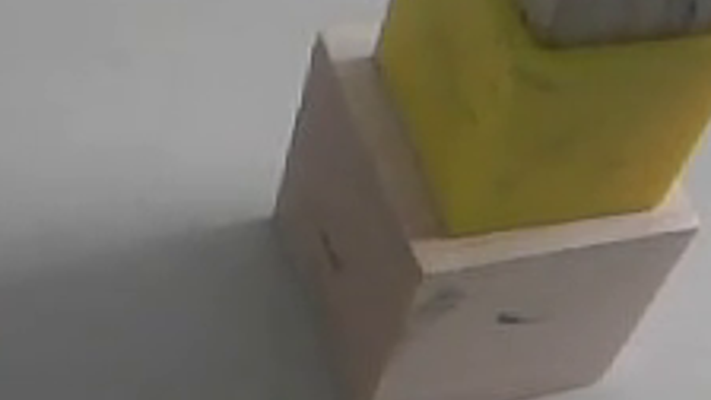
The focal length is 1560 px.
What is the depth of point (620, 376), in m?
0.468
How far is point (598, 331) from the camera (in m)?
0.432
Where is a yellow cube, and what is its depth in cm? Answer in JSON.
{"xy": [538, 134], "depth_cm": 35.3}
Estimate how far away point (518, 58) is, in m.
0.334
